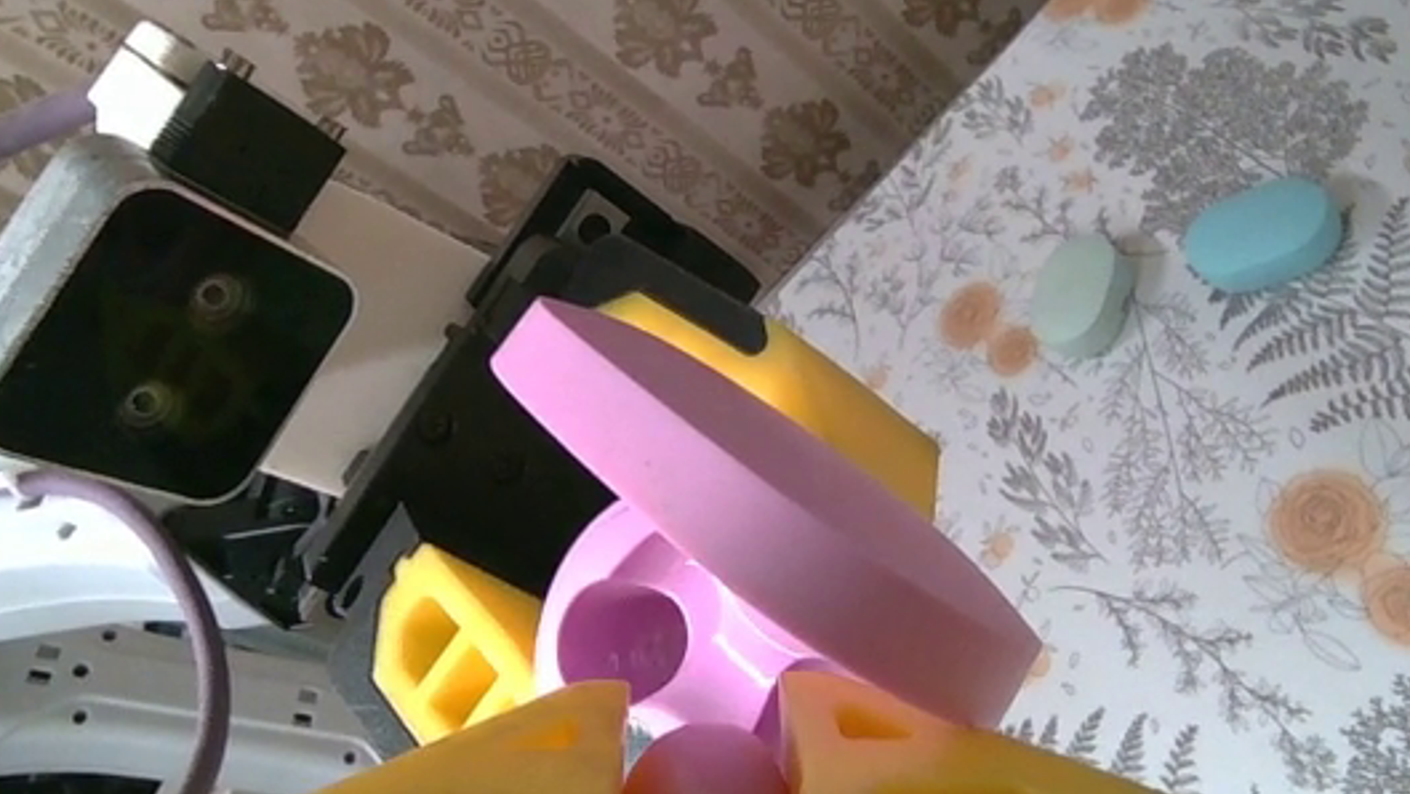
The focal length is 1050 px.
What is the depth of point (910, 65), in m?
0.726
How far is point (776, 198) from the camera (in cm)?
75.9
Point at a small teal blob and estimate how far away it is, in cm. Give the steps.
Position in the image: (1267, 235)
Endpoints: (1246, 189), (1281, 284)
Size in pixels = √((1281 - 1246)² + (284 - 189)²) = 101 px
Actual size ≈ 4.4 cm
Depth = focal length · actual size / size in pixels = 1050 · 4.4 / 101 = 45.7 cm
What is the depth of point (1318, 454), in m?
0.403
